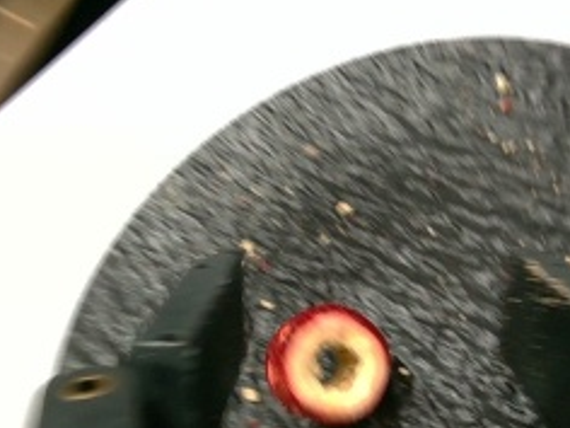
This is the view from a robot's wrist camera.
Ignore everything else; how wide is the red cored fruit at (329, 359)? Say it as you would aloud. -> three centimetres
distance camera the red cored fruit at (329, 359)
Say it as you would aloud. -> thirteen centimetres
